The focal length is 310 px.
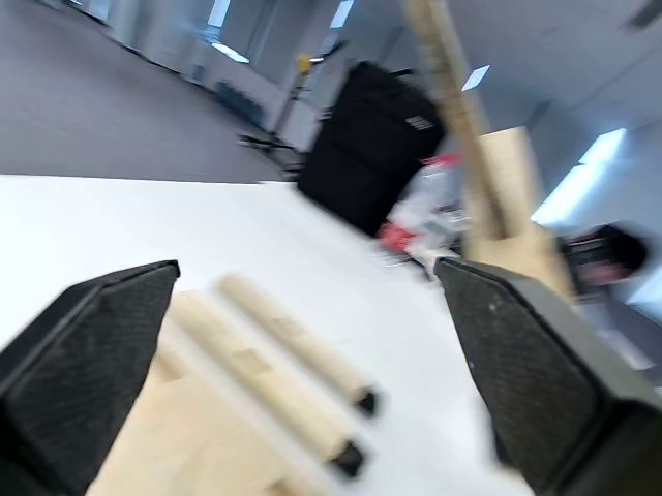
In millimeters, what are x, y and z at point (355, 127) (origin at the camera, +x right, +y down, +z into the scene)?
(76, -403, 938)

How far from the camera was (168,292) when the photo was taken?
94 mm

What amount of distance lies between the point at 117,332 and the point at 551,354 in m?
0.09

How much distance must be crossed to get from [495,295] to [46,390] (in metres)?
0.09

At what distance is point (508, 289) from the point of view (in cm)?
6.6

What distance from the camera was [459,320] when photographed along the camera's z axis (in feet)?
0.28

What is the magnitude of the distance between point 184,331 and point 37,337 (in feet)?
0.88

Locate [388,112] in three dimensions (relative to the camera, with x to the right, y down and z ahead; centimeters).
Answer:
(17.1, -43.9, 91.8)

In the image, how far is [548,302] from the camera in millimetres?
61

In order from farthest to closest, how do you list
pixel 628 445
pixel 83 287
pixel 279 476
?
pixel 279 476 → pixel 83 287 → pixel 628 445

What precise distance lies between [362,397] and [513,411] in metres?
0.31

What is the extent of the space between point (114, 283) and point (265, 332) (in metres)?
0.31

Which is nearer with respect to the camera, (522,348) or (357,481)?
(522,348)

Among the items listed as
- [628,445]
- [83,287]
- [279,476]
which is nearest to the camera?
[628,445]

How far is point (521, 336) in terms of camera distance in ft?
0.20

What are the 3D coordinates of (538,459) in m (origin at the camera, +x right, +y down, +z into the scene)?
(0.039, 0.037, 0.058)

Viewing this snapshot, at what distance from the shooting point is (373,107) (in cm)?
92.6

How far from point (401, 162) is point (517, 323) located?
3.056 feet

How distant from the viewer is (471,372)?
0.264ft

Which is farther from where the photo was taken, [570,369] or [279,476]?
[279,476]

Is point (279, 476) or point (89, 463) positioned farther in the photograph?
point (279, 476)

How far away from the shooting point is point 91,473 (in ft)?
0.20

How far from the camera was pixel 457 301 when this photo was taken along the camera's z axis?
8.6 centimetres
